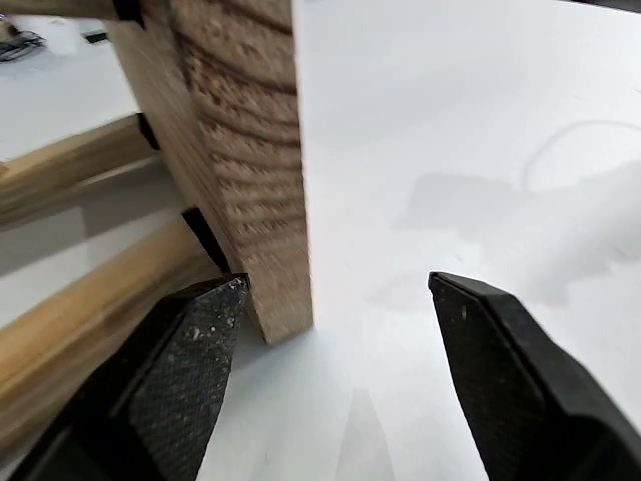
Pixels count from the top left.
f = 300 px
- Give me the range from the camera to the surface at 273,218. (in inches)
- Estimated at 3.5 inches.
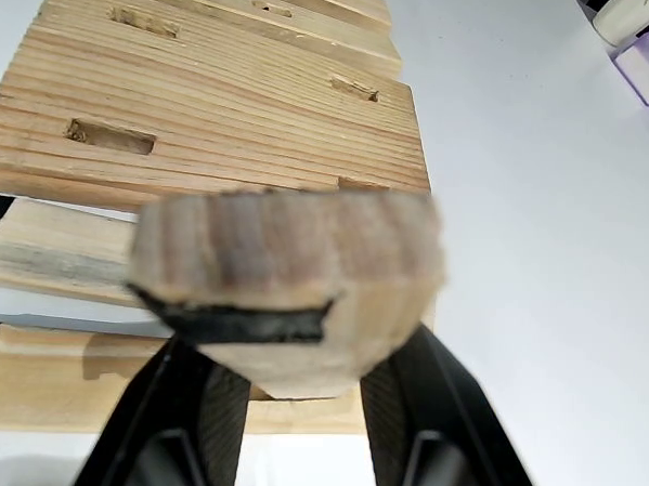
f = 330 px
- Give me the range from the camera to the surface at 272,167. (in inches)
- Estimated at 6.4 inches.
